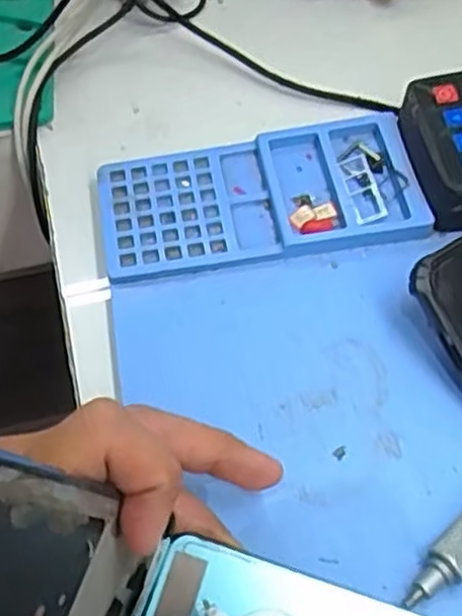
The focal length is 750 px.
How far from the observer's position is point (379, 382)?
0.32m

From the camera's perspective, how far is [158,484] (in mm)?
213

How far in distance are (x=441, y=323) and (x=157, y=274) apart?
0.409 feet

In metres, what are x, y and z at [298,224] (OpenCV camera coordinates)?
(0.031, -0.039, 0.354)

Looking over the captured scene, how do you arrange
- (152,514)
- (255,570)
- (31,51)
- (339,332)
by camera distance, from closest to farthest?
(152,514)
(255,570)
(339,332)
(31,51)

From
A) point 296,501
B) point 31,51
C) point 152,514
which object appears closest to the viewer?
point 152,514

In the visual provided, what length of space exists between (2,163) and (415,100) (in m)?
0.22

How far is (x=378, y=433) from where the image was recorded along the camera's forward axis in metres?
0.30

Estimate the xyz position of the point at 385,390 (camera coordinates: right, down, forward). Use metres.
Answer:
(0.064, 0.034, 0.315)

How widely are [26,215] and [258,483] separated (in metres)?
0.26

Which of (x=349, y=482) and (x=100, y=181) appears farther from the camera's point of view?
(x=100, y=181)

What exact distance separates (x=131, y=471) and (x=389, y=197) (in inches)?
8.11

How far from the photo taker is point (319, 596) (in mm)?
259

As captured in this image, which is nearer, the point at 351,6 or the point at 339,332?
the point at 339,332

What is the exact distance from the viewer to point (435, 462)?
0.30 m

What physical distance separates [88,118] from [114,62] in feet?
0.15

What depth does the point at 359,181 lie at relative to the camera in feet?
1.20

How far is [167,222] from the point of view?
0.35 metres

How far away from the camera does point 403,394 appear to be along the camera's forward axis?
314 millimetres

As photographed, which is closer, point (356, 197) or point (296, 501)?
point (296, 501)

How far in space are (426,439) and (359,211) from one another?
11.3 centimetres

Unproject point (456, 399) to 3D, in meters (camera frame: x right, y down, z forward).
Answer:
(0.091, 0.037, 0.309)

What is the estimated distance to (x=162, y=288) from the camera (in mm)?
336
